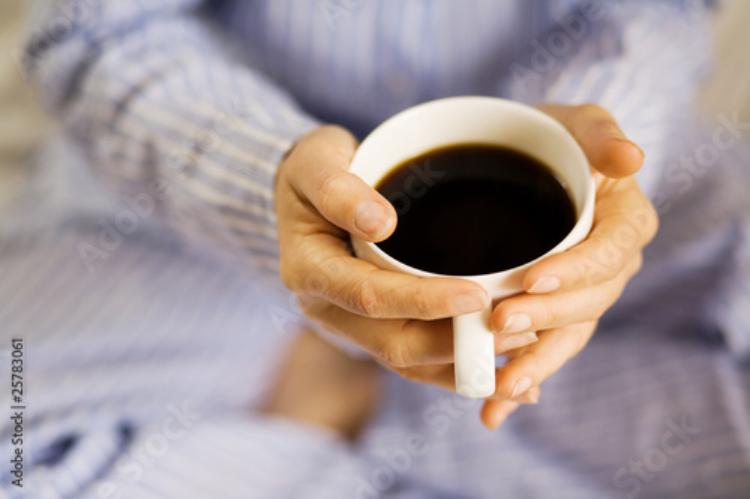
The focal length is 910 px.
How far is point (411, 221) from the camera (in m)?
0.309
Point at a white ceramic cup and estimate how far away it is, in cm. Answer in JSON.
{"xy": [494, 132], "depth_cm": 32.0}
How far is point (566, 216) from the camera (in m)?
0.299
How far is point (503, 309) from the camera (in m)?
0.271
